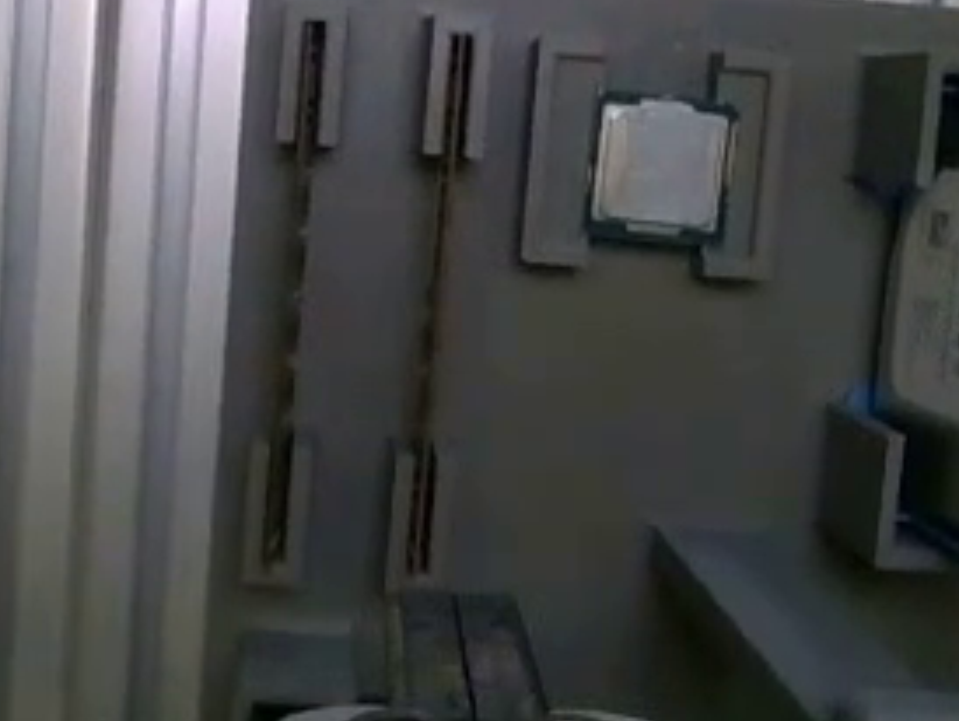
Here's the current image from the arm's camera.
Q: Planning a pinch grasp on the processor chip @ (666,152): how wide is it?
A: 3.4 centimeters
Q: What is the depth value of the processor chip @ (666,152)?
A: 34.8 centimeters
